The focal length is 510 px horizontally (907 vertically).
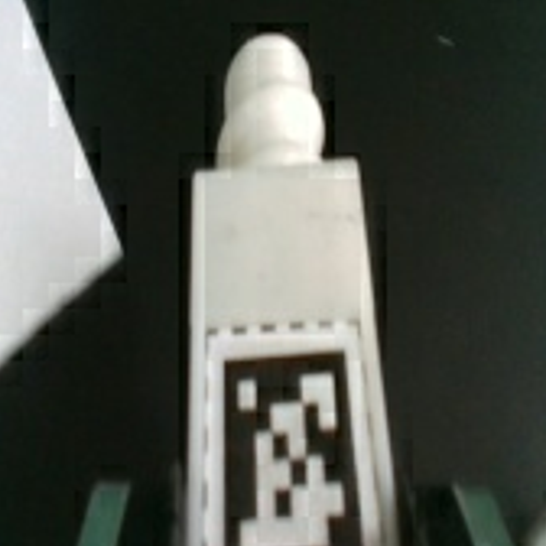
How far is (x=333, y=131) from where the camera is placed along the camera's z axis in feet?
0.658

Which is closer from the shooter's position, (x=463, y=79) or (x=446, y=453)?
(x=446, y=453)

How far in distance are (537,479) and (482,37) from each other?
0.353ft

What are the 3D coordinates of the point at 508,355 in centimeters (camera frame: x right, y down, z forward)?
(7.9, 1.5, 17.4)

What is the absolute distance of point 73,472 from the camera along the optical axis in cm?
15.8

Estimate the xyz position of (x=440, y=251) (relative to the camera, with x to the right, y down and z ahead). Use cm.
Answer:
(6.0, -0.4, 18.5)

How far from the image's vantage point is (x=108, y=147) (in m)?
0.196

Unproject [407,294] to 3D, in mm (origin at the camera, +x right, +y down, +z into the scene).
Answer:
(47, 4, 180)

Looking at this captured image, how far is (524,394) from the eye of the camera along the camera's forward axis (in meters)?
0.170

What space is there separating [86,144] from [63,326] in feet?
0.146

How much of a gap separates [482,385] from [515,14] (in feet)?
0.341

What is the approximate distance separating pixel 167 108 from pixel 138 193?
0.025 m

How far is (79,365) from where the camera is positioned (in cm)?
16.8

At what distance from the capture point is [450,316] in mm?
177

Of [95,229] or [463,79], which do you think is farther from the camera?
[463,79]

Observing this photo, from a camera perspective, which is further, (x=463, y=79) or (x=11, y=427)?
(x=463, y=79)

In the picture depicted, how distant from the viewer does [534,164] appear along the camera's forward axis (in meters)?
0.198

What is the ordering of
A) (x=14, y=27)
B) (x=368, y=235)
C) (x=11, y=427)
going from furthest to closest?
(x=14, y=27) > (x=368, y=235) > (x=11, y=427)

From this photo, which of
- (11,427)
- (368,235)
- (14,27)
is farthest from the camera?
(14,27)

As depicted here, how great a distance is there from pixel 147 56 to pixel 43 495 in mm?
105

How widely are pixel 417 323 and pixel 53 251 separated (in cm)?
12.8

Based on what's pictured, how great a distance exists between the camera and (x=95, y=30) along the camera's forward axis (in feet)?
0.703

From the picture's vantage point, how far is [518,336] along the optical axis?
0.578 ft
